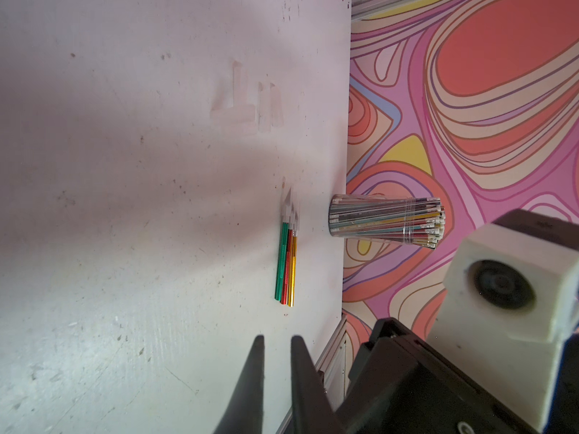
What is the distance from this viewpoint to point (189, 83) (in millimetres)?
175

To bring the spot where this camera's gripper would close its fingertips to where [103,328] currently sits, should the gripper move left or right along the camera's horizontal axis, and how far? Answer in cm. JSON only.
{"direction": "left", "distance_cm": 10.1}

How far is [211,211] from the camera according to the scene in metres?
0.20

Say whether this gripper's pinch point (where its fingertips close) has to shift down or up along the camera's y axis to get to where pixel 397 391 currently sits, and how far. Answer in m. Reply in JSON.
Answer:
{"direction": "down", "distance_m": 0.031}

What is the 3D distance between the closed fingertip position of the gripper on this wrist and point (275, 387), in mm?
286

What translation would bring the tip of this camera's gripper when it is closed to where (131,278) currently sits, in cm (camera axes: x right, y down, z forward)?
(-9.3, -1.3, 5.0)

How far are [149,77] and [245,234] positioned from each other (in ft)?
0.48

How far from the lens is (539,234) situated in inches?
4.22

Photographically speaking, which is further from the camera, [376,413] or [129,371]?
[129,371]

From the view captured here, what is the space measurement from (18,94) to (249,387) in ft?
0.47

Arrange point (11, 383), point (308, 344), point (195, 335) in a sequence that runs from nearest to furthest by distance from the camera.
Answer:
point (11, 383) → point (195, 335) → point (308, 344)

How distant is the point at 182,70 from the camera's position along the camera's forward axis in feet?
0.55

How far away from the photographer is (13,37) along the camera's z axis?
9.4 centimetres

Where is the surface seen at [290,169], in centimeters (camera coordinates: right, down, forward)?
(0.1, -6.0, 32.8)

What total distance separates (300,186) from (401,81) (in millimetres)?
402

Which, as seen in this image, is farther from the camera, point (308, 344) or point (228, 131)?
point (308, 344)

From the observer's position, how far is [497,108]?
0.50 metres

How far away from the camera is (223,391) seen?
0.23 m

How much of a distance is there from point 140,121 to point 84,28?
0.151 ft

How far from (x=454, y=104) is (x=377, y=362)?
22.72 inches

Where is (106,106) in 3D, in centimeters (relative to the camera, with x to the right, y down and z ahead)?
(-10.1, -5.7, 12.7)

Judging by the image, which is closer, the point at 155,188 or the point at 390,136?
the point at 155,188

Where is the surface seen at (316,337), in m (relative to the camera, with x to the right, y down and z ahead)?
(0.049, 0.212, 0.465)

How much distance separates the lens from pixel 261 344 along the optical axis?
92 millimetres

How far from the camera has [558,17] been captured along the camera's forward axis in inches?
17.61

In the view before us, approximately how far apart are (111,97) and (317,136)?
0.32m

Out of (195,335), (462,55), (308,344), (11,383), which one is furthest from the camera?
(462,55)
